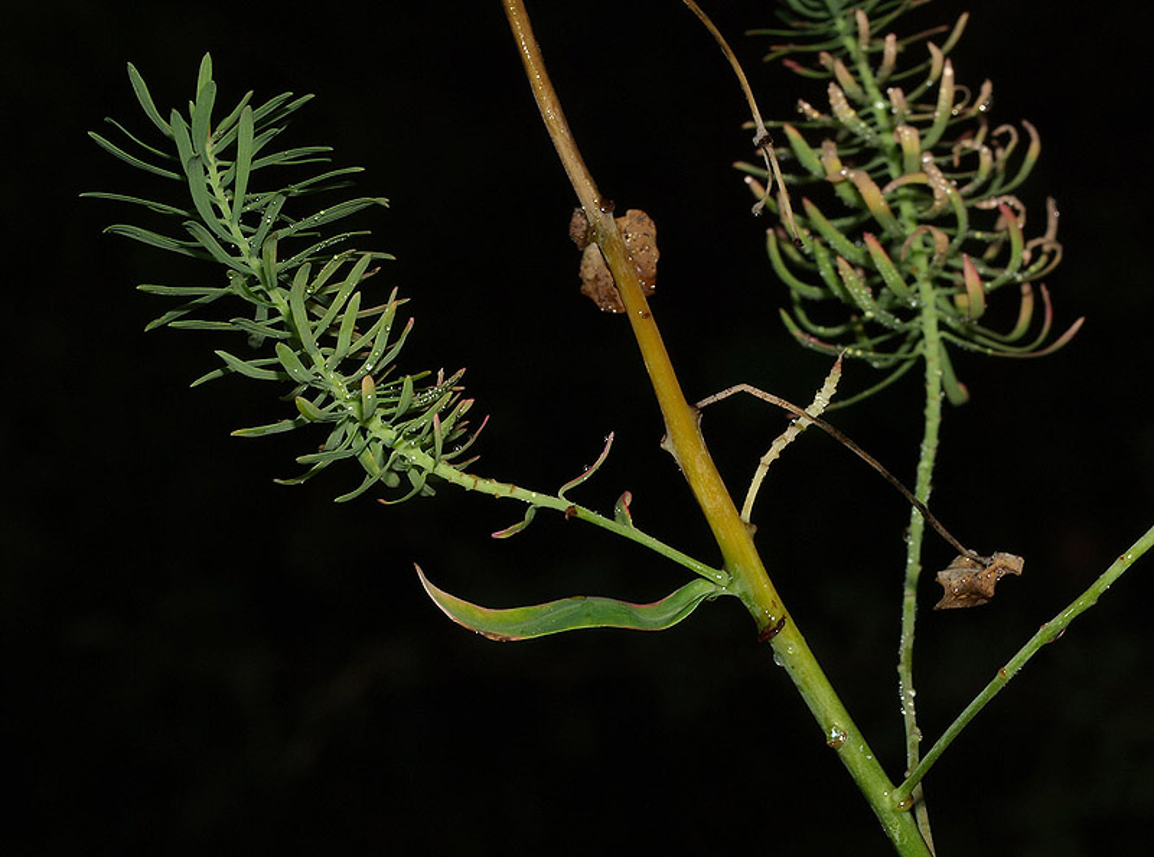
Taking depth into account, what's the distance between the withered leaf @ (638, 251) and the leaf cluster @ (289, 284)? I need it in mm. Tell me briefly. Answer: Approximately 41 millimetres.
is the camera less than 110 millimetres away from the withered leaf @ (638, 251)
(Y/N) Answer: N
What's the distance from my viewpoint to the leaf cluster @ (289, 284)? I need it in mm. Tell me briefly. Answer: Around 191 millimetres.
Tell me the distance between the camera and the spot at pixel (853, 254). I need it in mm. Tell me briefly. Answer: Roughly 223 millimetres from the viewpoint.
I'd like the distance from the camera to the spot at pixel (880, 117). I need it in mm. Tell me briefly. Answer: About 230 millimetres.
